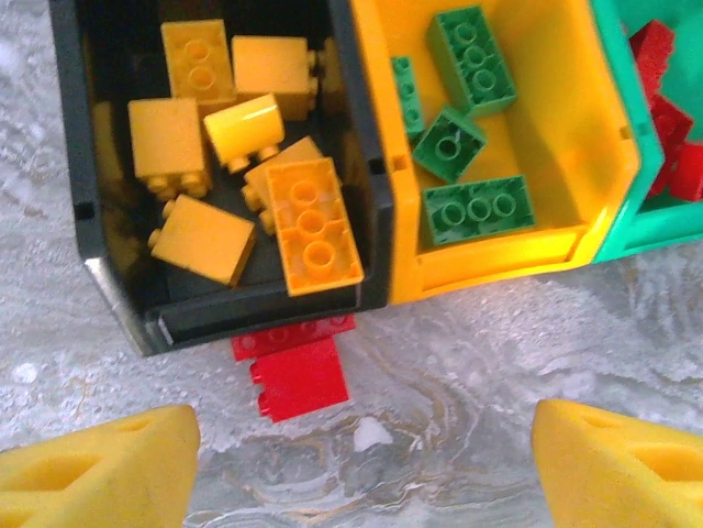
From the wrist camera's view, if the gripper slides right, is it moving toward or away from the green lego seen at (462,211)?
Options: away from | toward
toward

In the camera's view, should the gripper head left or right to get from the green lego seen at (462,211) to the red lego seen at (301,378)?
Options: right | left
left

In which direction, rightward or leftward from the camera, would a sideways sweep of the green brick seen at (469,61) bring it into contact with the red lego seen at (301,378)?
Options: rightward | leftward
leftward

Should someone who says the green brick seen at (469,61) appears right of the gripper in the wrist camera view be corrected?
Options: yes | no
no

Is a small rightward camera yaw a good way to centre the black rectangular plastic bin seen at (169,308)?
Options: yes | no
no

